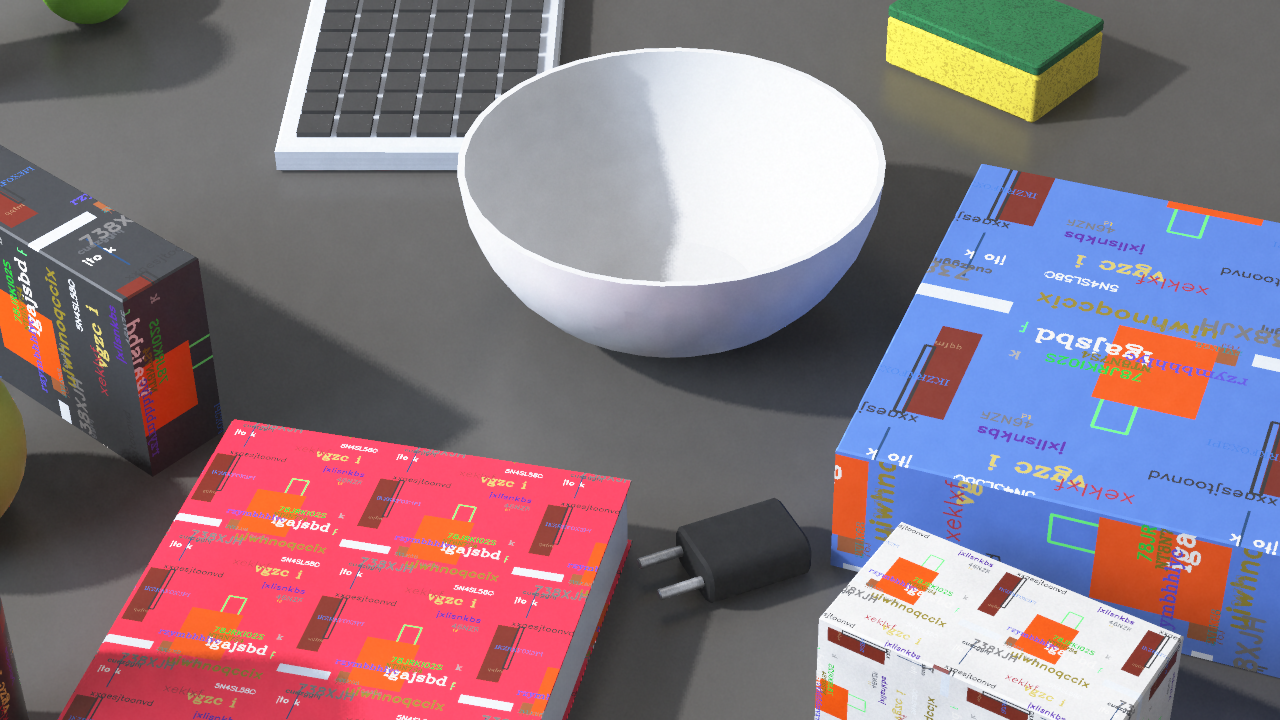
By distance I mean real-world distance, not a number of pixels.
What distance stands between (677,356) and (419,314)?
12.7cm

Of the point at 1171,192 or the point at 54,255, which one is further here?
the point at 1171,192

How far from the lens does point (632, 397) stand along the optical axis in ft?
3.492

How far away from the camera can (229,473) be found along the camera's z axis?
98.0 centimetres

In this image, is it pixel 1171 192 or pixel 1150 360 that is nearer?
pixel 1150 360

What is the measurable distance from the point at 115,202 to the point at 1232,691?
0.564 meters

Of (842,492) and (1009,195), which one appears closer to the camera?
(842,492)

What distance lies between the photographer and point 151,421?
1.012m

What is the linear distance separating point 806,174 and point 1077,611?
0.313m

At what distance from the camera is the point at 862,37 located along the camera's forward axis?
129.2 cm

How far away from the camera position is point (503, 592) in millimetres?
925

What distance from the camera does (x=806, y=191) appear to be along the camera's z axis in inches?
44.58

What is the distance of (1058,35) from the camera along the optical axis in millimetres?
1227

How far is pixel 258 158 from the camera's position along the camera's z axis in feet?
3.973

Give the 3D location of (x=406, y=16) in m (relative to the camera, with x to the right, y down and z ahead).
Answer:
(-0.118, -0.174, 1.281)

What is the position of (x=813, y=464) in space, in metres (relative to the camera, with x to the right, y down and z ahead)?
(0.071, 0.043, 1.029)

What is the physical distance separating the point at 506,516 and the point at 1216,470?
0.265 m
